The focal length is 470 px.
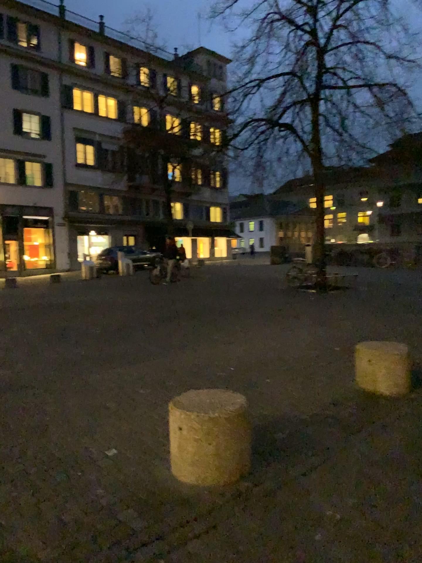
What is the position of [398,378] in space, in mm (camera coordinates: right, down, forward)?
(1725, 945, 4285)

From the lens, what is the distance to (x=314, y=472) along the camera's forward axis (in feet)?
9.02

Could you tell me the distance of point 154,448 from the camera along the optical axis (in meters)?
3.08

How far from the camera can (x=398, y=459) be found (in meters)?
2.93

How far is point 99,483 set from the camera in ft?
8.62

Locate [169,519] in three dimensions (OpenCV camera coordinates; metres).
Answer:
(-0.20, 1.19, 2.28)

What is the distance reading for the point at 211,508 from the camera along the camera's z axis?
238cm

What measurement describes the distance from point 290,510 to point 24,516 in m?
1.33

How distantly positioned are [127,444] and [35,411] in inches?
42.6

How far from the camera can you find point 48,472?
109 inches

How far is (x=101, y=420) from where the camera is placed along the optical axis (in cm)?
360

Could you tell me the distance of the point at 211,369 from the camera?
16.0 ft

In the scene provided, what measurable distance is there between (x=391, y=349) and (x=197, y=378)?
1.86 meters

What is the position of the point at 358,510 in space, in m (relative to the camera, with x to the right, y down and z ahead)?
(0.75, 1.18, 2.35)

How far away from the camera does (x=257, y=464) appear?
2867 millimetres
